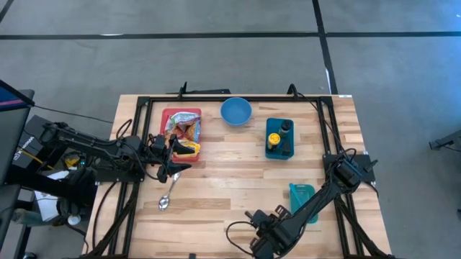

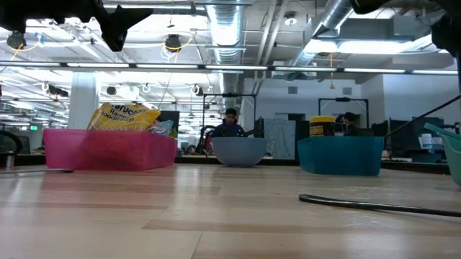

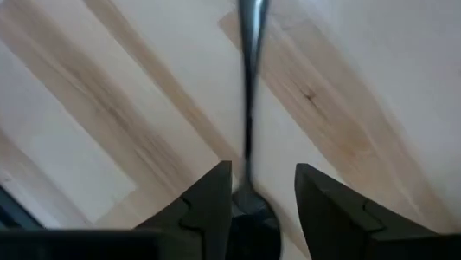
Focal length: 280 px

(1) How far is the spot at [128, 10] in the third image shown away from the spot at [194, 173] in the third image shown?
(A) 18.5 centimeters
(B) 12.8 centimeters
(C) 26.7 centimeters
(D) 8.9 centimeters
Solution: (D)
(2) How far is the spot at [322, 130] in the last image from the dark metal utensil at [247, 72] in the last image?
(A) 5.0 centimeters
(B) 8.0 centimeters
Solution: (A)
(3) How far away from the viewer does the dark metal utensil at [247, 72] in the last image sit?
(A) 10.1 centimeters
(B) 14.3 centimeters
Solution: (B)
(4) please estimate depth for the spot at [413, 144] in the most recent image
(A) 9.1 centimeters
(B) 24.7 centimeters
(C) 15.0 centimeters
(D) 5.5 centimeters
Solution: (C)
